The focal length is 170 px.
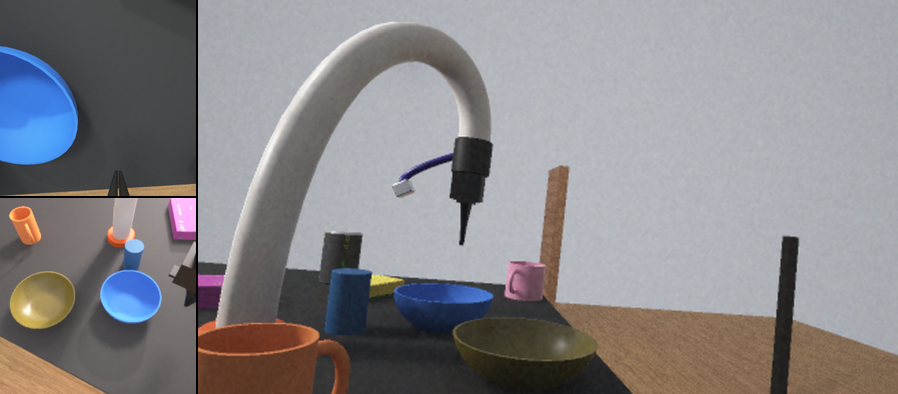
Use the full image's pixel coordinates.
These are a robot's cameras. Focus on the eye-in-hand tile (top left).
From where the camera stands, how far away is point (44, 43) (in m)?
0.198

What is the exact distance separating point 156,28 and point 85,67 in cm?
9.1

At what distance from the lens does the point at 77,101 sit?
0.764 feet

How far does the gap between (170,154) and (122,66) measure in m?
0.170

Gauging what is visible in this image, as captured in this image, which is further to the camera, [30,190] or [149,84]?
[30,190]

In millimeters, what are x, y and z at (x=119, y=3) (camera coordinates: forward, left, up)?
(170, -22, 96)

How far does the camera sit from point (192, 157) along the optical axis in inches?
10.54

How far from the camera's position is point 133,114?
0.235 metres

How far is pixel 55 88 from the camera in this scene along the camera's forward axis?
219 mm

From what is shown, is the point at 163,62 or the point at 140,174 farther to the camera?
the point at 140,174

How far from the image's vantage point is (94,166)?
0.297 m

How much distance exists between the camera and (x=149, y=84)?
0.692 feet

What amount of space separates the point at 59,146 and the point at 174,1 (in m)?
0.211

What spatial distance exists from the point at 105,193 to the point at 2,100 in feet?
6.049

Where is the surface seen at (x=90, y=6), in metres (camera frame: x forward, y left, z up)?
(0.175, 0.008, 0.094)

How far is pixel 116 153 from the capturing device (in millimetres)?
276
